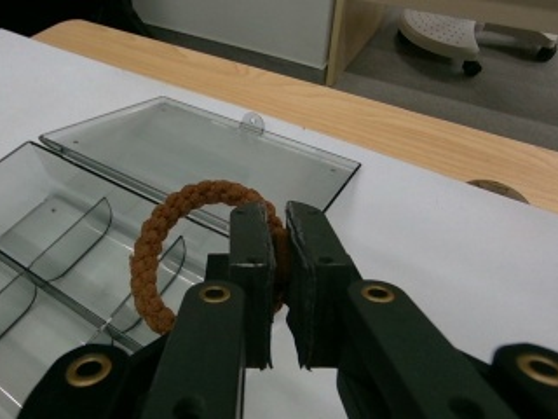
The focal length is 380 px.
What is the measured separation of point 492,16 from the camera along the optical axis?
108.4cm

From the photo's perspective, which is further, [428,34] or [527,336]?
[428,34]

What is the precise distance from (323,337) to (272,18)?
4.787ft

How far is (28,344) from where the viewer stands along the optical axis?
0.593 ft

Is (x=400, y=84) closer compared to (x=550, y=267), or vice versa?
(x=550, y=267)

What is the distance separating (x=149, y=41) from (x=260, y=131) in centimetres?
24.9

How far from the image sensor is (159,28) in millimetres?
1576

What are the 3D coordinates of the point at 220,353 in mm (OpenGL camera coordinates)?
(-9, -21, -55)

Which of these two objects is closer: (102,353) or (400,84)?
(102,353)

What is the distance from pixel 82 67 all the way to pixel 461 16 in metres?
1.10

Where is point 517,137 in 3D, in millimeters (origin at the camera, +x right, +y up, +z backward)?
(783, 240, -1333)

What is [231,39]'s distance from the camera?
148.5cm

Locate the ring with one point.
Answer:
(170, 234)

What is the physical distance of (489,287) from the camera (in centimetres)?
21.9

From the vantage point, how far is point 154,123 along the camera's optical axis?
29.9 cm

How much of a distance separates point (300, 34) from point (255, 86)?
1.10 meters

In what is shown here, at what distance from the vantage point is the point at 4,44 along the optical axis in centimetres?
39.3

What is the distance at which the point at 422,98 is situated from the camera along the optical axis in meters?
1.46
